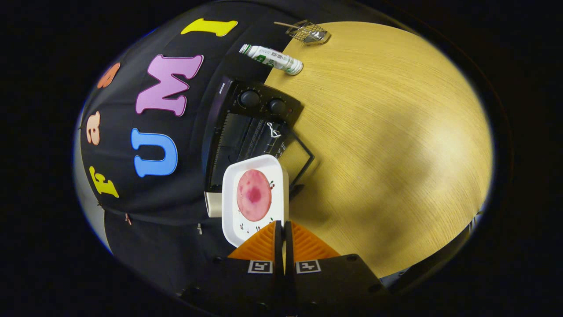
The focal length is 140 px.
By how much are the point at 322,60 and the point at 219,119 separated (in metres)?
0.317

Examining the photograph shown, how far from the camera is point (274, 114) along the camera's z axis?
1.003 feet

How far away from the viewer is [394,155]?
7.15 inches

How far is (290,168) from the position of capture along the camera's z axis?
378 mm

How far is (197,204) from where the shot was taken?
80.5cm

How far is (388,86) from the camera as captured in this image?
168 millimetres

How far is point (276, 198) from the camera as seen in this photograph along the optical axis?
175 millimetres

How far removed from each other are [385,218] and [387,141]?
14.9 centimetres

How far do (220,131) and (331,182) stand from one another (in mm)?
261

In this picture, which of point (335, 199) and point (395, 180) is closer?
point (395, 180)

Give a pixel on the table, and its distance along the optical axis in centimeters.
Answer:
[387, 145], 19.1 centimeters

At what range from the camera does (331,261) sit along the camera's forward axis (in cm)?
6.3

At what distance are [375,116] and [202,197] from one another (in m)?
1.018

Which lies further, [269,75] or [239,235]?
[269,75]

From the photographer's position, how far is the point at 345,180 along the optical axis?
0.838 feet

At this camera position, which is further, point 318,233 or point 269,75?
point 269,75

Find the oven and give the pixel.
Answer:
(246, 131)

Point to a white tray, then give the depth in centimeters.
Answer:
[231,200], 24.2 centimeters

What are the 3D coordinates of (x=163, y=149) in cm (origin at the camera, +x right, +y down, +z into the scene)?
(-65.4, -9.4, 56.7)

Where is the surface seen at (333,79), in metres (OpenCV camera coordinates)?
(0.111, -0.222, 0.264)
